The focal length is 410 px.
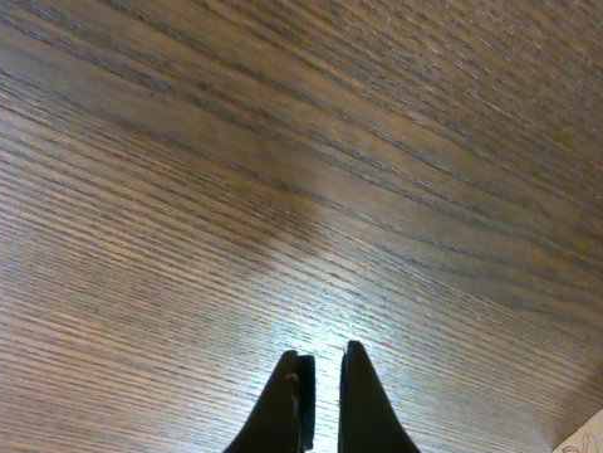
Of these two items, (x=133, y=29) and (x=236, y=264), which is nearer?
(x=133, y=29)

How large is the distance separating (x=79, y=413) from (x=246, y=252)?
0.070 meters

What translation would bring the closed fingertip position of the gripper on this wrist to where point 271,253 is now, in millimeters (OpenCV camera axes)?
(-9, -27, 12)

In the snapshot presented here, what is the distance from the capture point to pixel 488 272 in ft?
0.398

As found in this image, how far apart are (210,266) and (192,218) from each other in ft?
0.046

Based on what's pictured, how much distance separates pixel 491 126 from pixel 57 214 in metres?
0.108

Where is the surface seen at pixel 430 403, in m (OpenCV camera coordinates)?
(0.045, 0.062, 0.141)

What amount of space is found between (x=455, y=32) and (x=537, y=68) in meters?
0.024

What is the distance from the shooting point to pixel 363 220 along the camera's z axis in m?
0.108

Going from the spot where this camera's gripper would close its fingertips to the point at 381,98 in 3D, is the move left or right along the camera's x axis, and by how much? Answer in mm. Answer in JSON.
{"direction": "right", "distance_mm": 17}

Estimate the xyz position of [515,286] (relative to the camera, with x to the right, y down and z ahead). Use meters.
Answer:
(0.067, 0.019, 0.125)

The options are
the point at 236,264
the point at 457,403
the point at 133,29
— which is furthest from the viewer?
the point at 457,403

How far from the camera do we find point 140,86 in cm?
8.7

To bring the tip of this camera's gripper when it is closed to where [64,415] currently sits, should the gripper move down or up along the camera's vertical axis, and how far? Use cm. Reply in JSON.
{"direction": "down", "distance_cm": 2.1}

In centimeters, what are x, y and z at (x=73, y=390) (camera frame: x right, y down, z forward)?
(-6.4, 4.6, 11.6)

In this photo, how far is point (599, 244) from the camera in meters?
0.124

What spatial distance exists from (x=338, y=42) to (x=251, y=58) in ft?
0.063

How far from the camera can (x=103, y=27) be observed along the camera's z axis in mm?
82

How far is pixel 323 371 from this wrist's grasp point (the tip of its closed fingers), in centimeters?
3.5

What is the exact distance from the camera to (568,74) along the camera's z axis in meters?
0.100

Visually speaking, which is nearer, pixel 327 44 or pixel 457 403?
pixel 327 44

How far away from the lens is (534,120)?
0.340 ft

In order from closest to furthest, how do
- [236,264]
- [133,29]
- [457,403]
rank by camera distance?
[133,29] → [236,264] → [457,403]

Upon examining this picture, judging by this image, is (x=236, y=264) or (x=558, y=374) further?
(x=558, y=374)

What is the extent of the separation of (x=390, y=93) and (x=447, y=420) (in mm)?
118

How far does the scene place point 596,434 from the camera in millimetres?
158

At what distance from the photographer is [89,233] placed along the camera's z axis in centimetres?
9.8
